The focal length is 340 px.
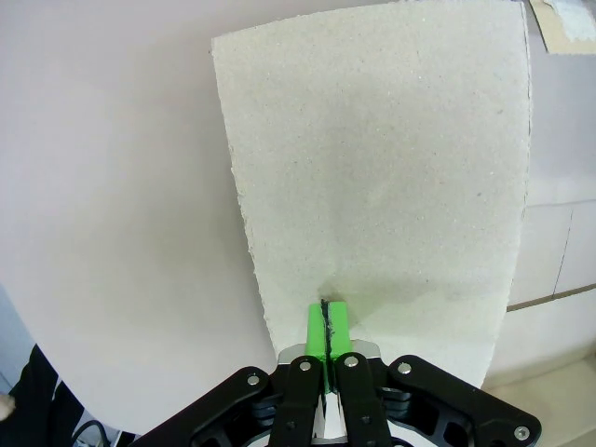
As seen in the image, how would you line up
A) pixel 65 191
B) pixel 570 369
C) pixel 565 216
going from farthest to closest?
pixel 570 369 → pixel 65 191 → pixel 565 216

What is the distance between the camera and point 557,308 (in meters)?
0.25

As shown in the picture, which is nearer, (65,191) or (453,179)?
(453,179)

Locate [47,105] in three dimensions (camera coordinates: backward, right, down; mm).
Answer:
(-208, -202, -99)

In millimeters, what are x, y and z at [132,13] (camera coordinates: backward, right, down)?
(-178, -111, -145)

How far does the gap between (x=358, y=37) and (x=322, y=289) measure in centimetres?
10.3

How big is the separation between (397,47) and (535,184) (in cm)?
17.9

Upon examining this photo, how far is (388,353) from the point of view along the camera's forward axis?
0.502 feet

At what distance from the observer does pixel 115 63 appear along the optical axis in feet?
0.64

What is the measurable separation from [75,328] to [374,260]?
346mm

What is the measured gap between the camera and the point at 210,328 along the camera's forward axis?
0.940 feet

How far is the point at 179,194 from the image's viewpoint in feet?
0.76

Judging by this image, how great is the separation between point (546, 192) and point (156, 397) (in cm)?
45.0

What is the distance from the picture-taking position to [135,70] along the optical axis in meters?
0.20

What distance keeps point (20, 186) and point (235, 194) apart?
22.1 centimetres

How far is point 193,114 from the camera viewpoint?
20.7 centimetres

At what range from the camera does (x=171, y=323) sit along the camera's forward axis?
0.949ft

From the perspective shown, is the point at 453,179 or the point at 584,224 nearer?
the point at 453,179

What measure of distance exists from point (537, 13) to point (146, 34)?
267 mm

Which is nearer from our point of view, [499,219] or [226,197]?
[499,219]

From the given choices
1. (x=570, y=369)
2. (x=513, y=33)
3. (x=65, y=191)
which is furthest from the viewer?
(x=570, y=369)

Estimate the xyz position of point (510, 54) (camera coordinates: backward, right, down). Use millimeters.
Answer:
(-87, 73, -58)

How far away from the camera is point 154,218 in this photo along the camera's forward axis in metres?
0.24
